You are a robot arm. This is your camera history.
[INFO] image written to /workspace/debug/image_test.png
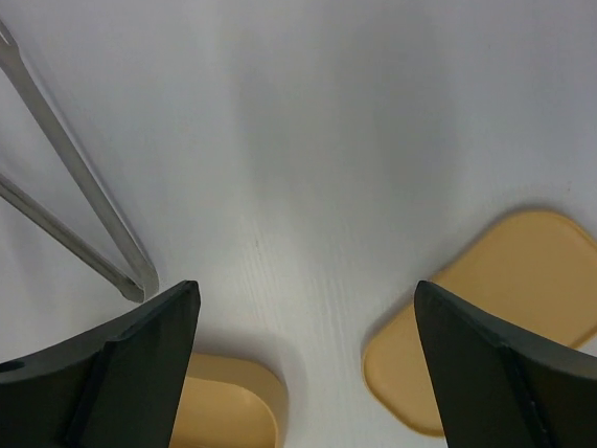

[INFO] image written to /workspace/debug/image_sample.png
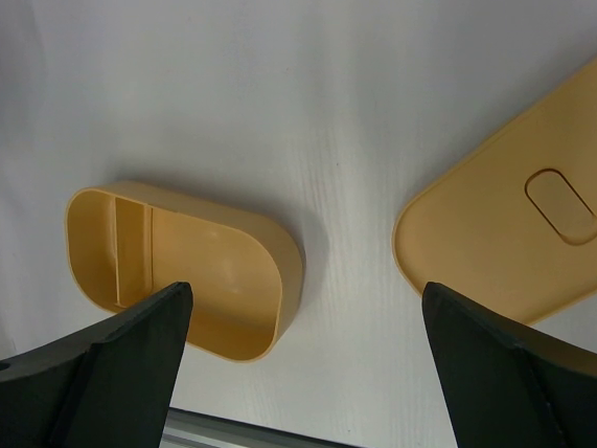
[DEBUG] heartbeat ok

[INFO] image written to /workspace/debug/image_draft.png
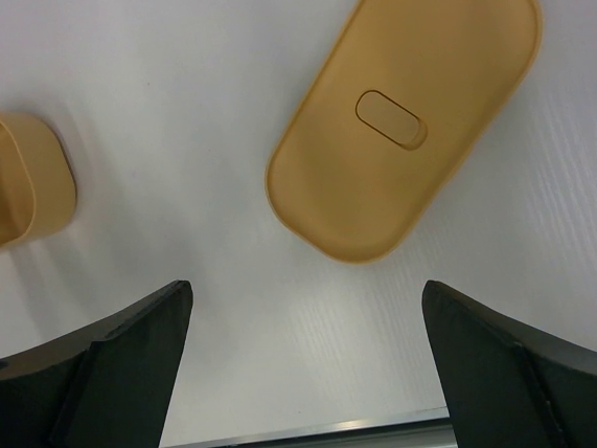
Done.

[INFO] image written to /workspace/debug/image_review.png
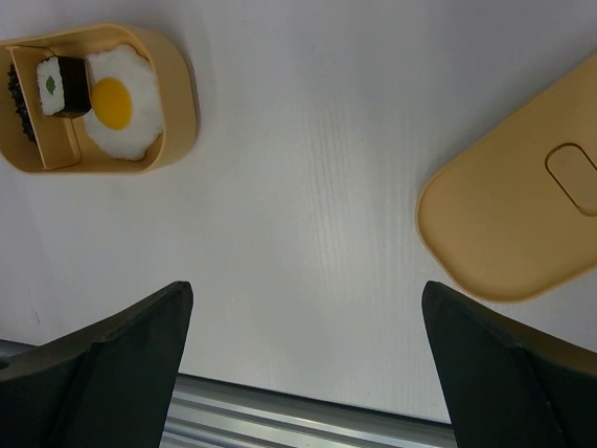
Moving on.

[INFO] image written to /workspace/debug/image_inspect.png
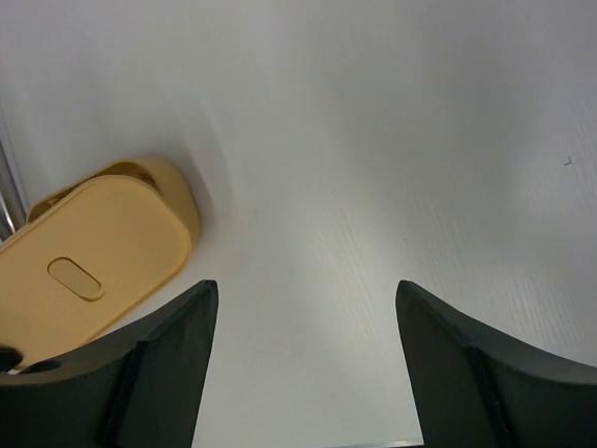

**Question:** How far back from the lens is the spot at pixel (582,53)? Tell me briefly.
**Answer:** Looks like 245 mm.

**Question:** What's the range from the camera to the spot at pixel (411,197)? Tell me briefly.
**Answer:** 303 mm.

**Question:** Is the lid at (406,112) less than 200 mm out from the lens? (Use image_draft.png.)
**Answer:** No.

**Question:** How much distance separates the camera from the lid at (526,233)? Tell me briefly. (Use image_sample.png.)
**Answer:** About 225 mm from the camera.

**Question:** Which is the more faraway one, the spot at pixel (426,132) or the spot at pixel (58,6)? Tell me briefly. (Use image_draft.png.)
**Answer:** The spot at pixel (58,6) lies farther out.

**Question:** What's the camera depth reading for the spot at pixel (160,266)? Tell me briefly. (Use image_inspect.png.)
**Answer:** Approximately 318 mm.

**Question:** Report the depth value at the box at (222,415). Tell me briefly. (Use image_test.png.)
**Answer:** Roughly 347 mm.

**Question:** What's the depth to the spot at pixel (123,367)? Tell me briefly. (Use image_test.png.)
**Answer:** It's roughly 91 mm from the lens.

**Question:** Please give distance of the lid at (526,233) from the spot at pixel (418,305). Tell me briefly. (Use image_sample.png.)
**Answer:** About 80 mm apart.

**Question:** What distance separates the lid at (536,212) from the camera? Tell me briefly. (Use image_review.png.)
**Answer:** It's 240 mm away.

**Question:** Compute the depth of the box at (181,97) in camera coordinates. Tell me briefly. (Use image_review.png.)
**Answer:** I'd estimate 296 mm.

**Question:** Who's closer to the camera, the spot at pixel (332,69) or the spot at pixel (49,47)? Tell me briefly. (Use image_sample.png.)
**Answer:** The spot at pixel (332,69), it seems.

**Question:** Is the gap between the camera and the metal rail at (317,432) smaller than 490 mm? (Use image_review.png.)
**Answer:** Yes.

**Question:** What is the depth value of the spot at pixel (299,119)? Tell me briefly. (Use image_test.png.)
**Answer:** 292 mm or so.

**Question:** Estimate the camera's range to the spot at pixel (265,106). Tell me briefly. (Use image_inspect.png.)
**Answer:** About 335 mm from the camera.

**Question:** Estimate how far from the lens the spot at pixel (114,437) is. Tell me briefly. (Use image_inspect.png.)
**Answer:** 72 mm or so.

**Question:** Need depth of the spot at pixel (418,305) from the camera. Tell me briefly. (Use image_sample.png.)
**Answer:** 267 mm from the camera.

